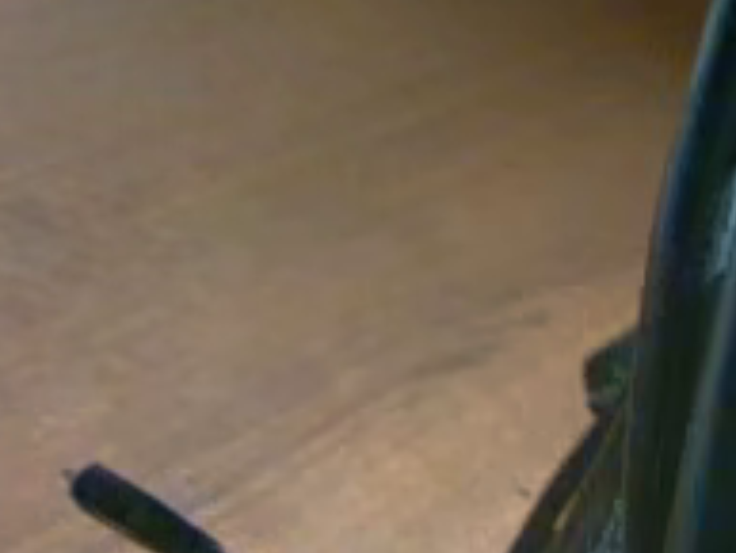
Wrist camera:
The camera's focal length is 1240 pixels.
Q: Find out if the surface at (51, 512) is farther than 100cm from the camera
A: no
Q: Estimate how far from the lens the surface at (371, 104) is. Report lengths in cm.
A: 69.9cm
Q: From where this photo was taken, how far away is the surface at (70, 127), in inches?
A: 24.6in
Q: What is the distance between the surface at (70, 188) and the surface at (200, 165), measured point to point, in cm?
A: 6.0cm
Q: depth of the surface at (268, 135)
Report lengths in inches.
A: 26.1in
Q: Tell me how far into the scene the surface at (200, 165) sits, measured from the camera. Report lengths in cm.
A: 63.8cm
